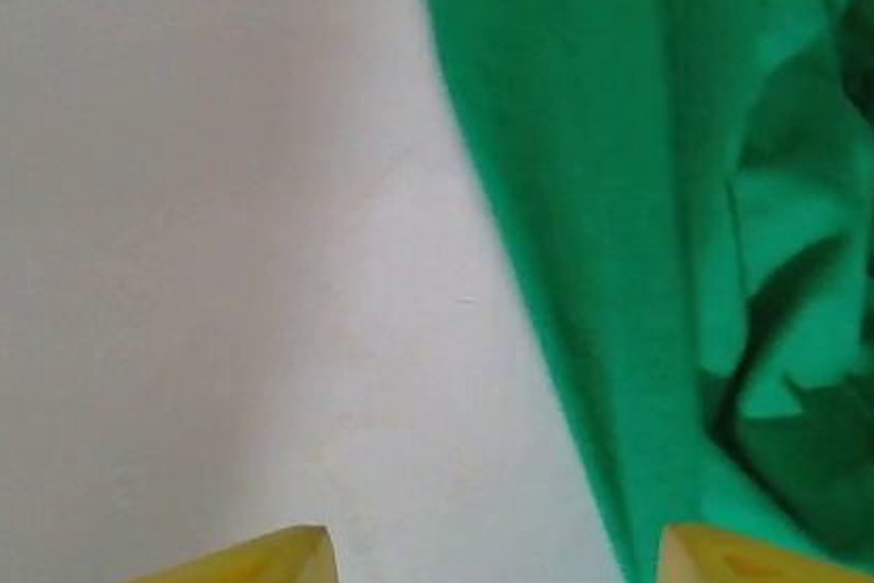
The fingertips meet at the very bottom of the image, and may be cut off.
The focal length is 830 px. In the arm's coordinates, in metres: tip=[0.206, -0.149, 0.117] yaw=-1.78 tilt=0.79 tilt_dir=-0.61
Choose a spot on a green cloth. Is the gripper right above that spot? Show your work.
Green cloth: pixel (799, 81)
Spot straight below the gripper: (333, 527)
Offset right in the image ≈ 0.117 m
Offset up in the image ≈ 0.114 m
Image right, in the arm's axes = (cos(yaw), sin(yaw)) = (cos(-1.78), sin(-1.78)) = (-0.208, -0.978)
Image up, in the arm's axes = (-sin(yaw), cos(yaw)) = (0.978, -0.208)
Move = offset right · image right + offset up · image up = 0.117 · (-0.208, -0.978) + 0.114 · (0.978, -0.208) = (0.087, -0.138) m
New position = tip + move = (0.206, -0.149) + (0.087, -0.138) = (0.293, -0.287) m
Distance to move = √(0.087² + (-0.138)²) = 0.163 m
Lined up (within 0.02 m)? 0.163 ≥ 0.02, so no
